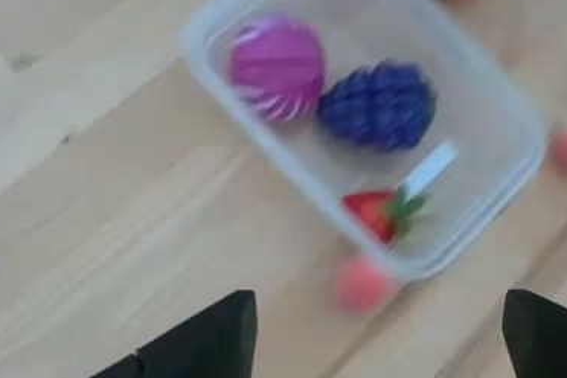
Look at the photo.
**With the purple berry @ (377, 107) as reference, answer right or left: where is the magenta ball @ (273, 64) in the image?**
left

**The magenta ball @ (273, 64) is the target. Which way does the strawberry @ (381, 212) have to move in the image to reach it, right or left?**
left

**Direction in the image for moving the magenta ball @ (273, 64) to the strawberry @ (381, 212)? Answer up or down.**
down

